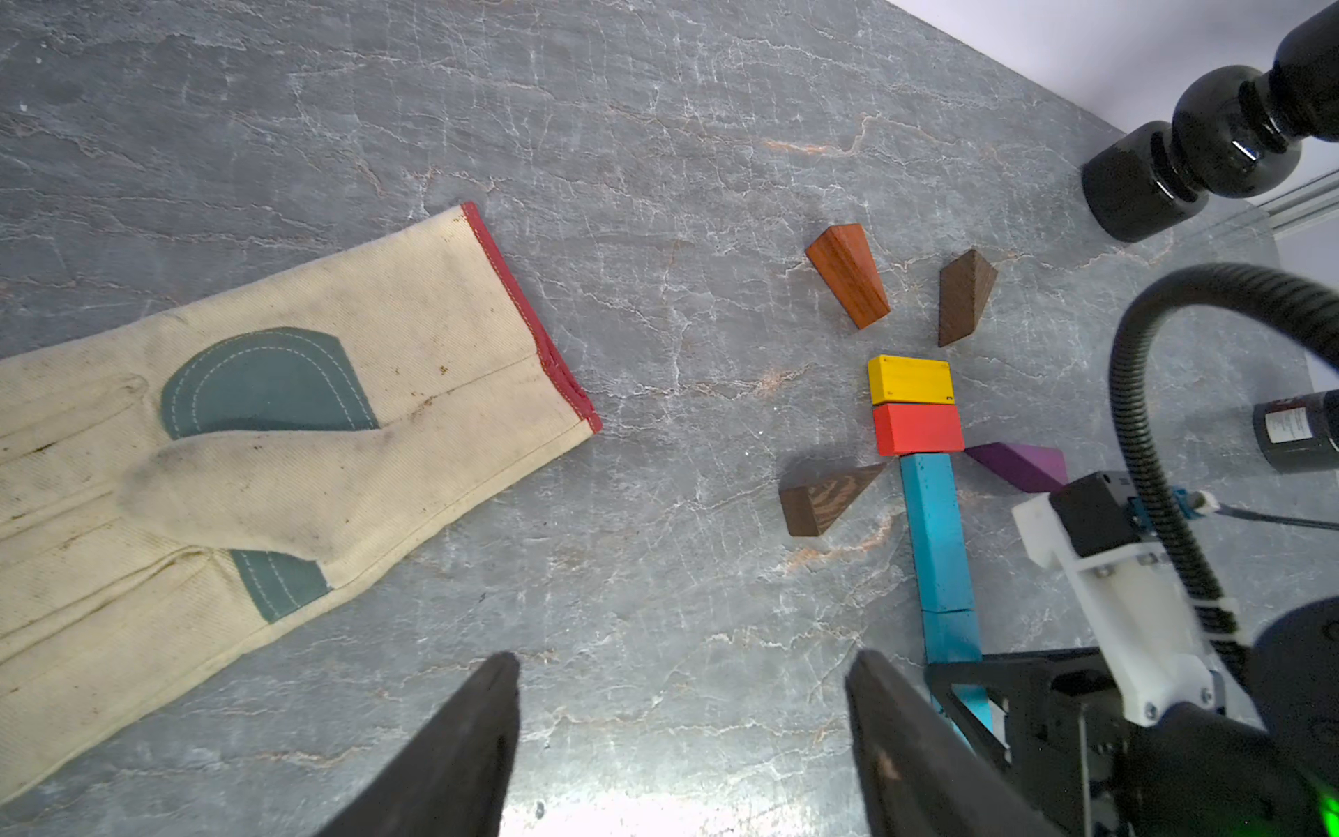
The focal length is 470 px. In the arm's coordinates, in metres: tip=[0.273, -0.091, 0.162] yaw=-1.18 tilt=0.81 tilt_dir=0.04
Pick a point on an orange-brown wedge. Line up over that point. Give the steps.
Orange-brown wedge: at (848, 276)
Going straight down, the gripper lands at: (570, 606)
Gap right in the picture ≈ 0.165 m
Gap up in the picture ≈ 0.187 m
Picture right, in the arm's axes = (cos(yaw), sin(yaw)) = (cos(-1.18), sin(-1.18)) = (0.381, -0.925)
Picture up, in the arm's axes = (-sin(yaw), cos(yaw)) = (0.925, 0.381)
Move = gap right · picture right + gap up · picture up = 0.165 · (0.381, -0.925) + 0.187 · (0.925, 0.381) = (0.236, -0.081) m
Target = tip + move = (0.273, -0.091) + (0.236, -0.081) = (0.509, -0.172) m
Length of the move = √(0.236² + (-0.081)²) = 0.250 m
Already lined up (within 0.02 m)? 0.250 ≥ 0.02, so no
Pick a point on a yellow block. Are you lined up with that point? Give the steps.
Yellow block: at (911, 379)
Going straight down, the gripper lands at: (570, 606)
Gap right in the picture ≈ 0.213 m
Gap up in the picture ≈ 0.128 m
Picture right, in the arm's axes = (cos(yaw), sin(yaw)) = (cos(-1.18), sin(-1.18)) = (0.381, -0.925)
Picture up, in the arm's axes = (-sin(yaw), cos(yaw)) = (0.925, 0.381)
Move = gap right · picture right + gap up · picture up = 0.213 · (0.381, -0.925) + 0.128 · (0.925, 0.381) = (0.200, -0.148) m
Target = tip + move = (0.273, -0.091) + (0.200, -0.148) = (0.473, -0.239) m
Length of the move = √(0.200² + (-0.148)²) = 0.249 m
Lined up (within 0.02 m)? 0.249 ≥ 0.02, so no
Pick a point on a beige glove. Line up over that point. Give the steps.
Beige glove: at (290, 448)
Going straight down, the gripper lands at: (570, 606)
Gap right in the picture ≈ -0.119 m
Gap up in the picture ≈ 0.061 m
Picture right, in the arm's axes = (cos(yaw), sin(yaw)) = (cos(-1.18), sin(-1.18)) = (0.381, -0.925)
Picture up, in the arm's axes = (-sin(yaw), cos(yaw)) = (0.925, 0.381)
Move = gap right · picture right + gap up · picture up = -0.119 · (0.381, -0.925) + 0.061 · (0.925, 0.381) = (0.011, 0.133) m
Target = tip + move = (0.273, -0.091) + (0.011, 0.133) = (0.284, 0.042) m
Length of the move = √(0.011² + 0.133²) = 0.133 m
Already lined up (within 0.02 m)? 0.133 ≥ 0.02, so no
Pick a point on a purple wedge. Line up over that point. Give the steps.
Purple wedge: at (1019, 464)
Going straight down, the gripper lands at: (570, 606)
Gap right in the picture ≈ 0.294 m
Gap up in the picture ≈ 0.078 m
Picture right, in the arm's axes = (cos(yaw), sin(yaw)) = (cos(-1.18), sin(-1.18)) = (0.381, -0.925)
Picture up, in the arm's axes = (-sin(yaw), cos(yaw)) = (0.925, 0.381)
Move = gap right · picture right + gap up · picture up = 0.294 · (0.381, -0.925) + 0.078 · (0.925, 0.381) = (0.184, -0.242) m
Target = tip + move = (0.273, -0.091) + (0.184, -0.242) = (0.457, -0.333) m
Length of the move = √(0.184² + (-0.242)²) = 0.304 m
Already lined up (within 0.02 m)? 0.304 ≥ 0.02, so no
